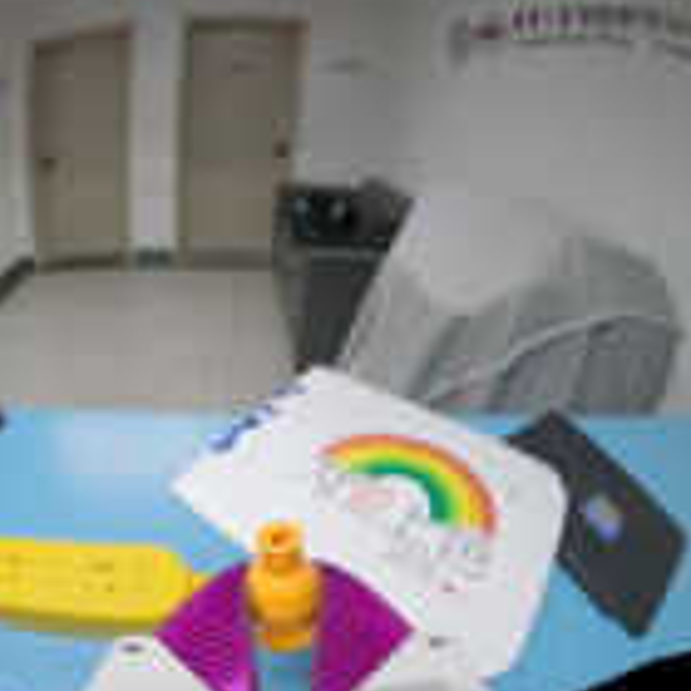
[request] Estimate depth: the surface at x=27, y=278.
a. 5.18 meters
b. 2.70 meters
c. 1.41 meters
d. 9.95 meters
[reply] b.
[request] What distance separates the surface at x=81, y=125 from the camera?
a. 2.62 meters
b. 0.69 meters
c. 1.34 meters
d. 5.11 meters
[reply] a.
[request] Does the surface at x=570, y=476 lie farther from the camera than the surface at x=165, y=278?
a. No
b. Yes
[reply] a.
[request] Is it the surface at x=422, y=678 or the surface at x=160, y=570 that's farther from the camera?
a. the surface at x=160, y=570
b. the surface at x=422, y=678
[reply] a.
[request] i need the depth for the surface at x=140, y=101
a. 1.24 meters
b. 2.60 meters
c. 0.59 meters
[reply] b.
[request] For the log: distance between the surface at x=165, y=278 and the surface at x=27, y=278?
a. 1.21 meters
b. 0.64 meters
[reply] a.
